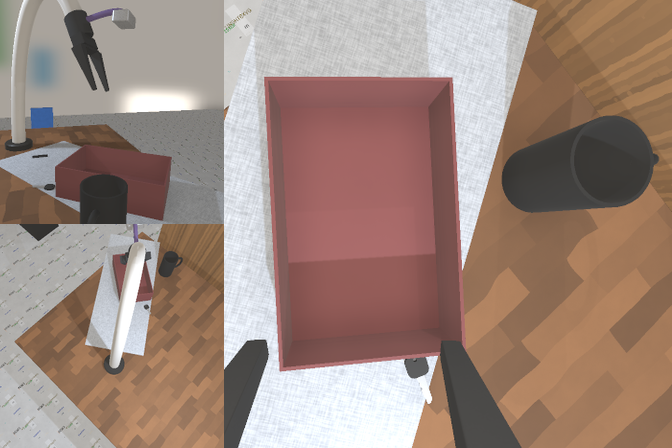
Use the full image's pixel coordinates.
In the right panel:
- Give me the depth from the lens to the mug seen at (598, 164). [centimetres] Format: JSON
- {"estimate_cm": 37.0}
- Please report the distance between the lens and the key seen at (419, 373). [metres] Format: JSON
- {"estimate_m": 0.372}
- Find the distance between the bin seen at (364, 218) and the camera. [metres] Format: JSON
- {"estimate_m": 0.356}
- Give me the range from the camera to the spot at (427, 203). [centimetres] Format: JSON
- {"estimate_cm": 37.6}
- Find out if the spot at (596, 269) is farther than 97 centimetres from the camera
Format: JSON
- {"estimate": false}
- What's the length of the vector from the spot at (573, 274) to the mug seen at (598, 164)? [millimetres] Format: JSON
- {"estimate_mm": 124}
